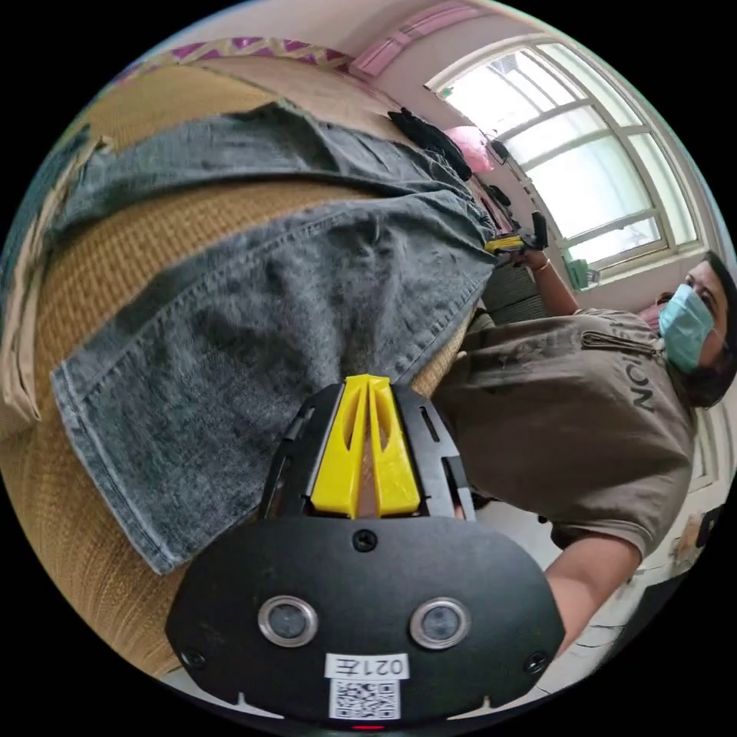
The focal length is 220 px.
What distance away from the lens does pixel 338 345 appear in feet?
0.67

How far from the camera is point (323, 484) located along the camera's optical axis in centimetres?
6.6

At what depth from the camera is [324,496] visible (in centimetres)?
6.3

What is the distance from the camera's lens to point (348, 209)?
22.7 centimetres

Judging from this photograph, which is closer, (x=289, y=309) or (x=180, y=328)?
(x=180, y=328)

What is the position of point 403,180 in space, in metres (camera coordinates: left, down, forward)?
(-0.071, -0.417, 0.352)

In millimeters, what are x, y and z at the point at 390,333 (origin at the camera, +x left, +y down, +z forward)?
(-22, -45, 240)

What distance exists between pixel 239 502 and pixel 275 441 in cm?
5.5

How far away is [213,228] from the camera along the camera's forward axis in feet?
0.48

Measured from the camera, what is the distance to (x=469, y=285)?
1.319 ft

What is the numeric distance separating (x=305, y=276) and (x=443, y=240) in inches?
13.52

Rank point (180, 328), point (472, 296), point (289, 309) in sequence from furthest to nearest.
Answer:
point (472, 296) > point (289, 309) > point (180, 328)

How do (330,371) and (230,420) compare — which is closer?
(230,420)

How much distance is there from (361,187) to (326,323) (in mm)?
270

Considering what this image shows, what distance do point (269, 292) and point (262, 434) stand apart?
117 millimetres

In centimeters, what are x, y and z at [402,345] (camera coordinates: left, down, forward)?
(-3.7, -3.4, 24.8)

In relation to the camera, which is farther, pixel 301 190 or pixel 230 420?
pixel 301 190

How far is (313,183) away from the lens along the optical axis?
223 millimetres

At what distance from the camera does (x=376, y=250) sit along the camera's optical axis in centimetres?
25.0

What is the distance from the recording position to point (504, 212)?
1.21 m

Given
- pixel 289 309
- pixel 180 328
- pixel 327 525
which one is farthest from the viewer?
pixel 289 309

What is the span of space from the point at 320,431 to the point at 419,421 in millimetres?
42

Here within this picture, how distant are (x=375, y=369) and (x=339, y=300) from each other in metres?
0.08
